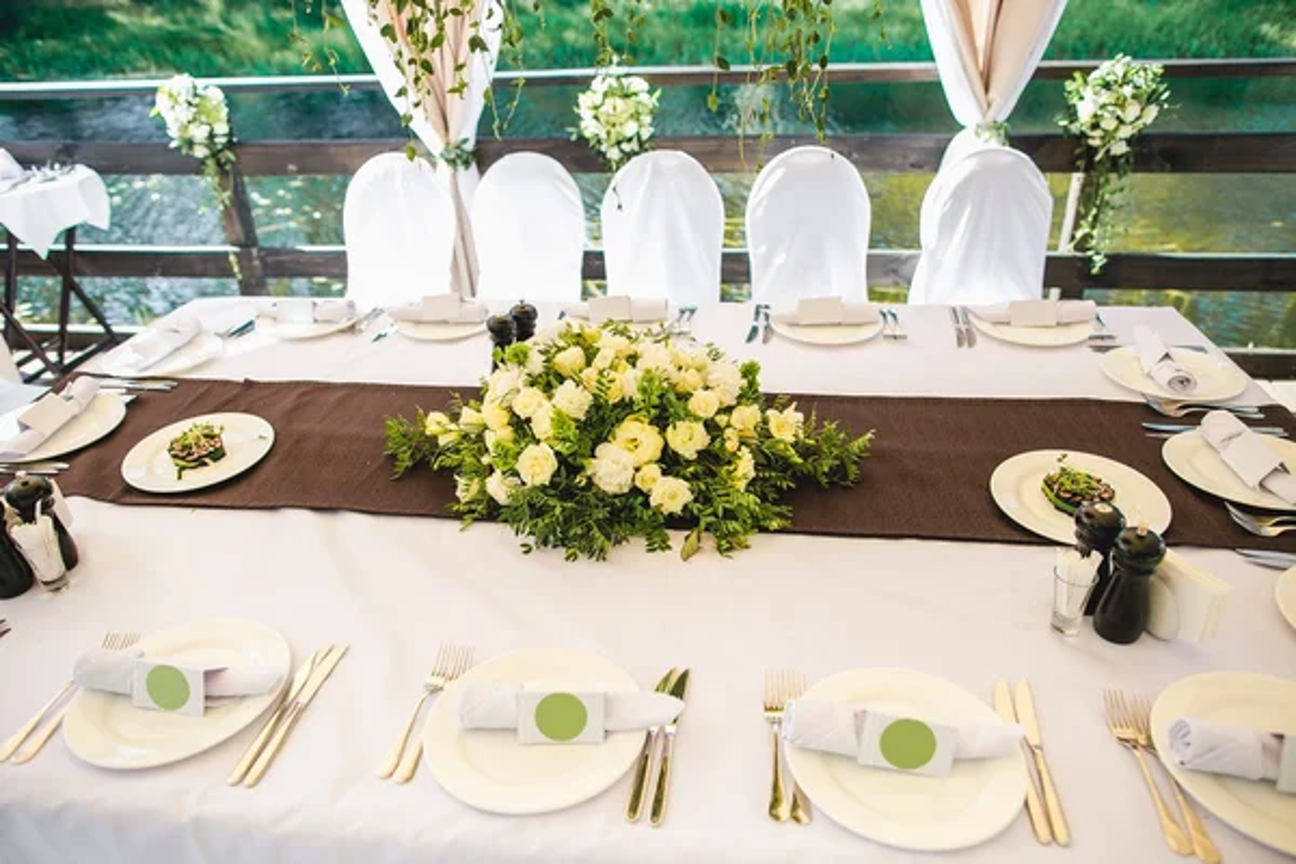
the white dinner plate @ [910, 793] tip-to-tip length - 25 cm
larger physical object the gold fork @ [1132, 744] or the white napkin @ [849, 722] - The white napkin
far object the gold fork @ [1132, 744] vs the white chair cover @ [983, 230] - The white chair cover
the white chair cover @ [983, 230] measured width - 40 cm
